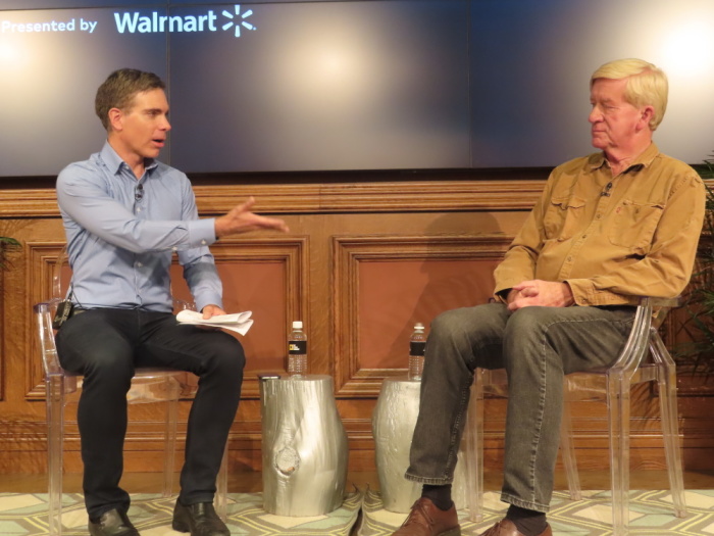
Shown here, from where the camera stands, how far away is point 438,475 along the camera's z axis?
2.28 metres

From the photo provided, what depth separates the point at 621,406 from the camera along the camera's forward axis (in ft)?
7.70

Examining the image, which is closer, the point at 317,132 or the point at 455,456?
the point at 455,456

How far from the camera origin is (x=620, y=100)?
2.55 m

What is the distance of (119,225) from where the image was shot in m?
2.46

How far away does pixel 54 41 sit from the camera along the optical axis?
3.58 m

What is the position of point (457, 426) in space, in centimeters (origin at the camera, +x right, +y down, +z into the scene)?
(28, 44, 236)

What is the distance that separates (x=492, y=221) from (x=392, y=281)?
1.50 ft

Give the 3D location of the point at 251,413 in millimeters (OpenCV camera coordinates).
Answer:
(-417, 577, 3334)

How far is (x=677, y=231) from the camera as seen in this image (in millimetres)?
2387

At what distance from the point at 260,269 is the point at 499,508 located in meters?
1.31

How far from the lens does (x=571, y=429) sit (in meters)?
2.96

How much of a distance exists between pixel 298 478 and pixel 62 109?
194 cm

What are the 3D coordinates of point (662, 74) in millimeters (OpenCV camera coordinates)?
(928, -589, 2562)

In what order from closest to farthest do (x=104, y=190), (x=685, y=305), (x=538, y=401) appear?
1. (x=538, y=401)
2. (x=104, y=190)
3. (x=685, y=305)

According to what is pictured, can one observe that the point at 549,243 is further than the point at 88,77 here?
No

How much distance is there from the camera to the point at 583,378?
2457 mm

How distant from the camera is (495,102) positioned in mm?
3488

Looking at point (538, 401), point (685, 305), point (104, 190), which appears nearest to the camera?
point (538, 401)

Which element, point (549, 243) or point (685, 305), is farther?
point (685, 305)

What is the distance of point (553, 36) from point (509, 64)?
22 cm

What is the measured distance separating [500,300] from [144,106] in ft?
4.19

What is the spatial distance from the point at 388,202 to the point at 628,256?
112 centimetres
